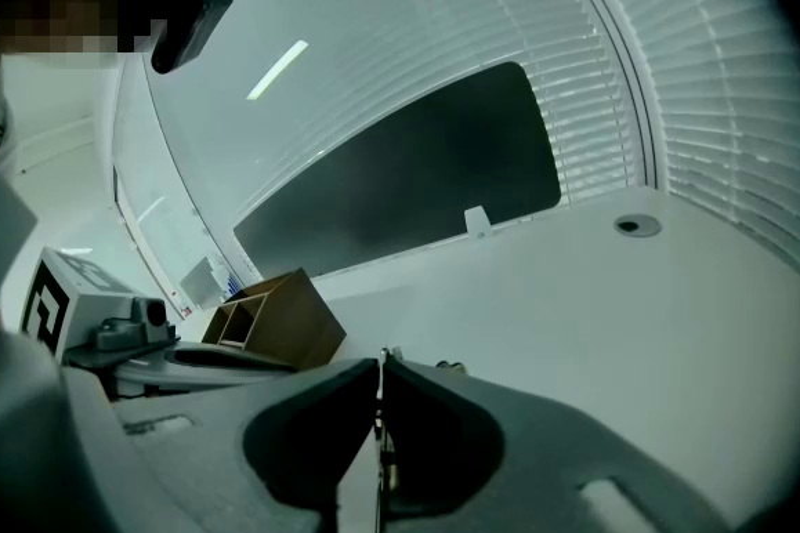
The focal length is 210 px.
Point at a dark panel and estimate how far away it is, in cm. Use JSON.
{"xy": [409, 170], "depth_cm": 36.0}
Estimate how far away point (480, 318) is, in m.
0.221
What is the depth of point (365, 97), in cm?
32.7
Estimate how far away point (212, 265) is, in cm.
74.2
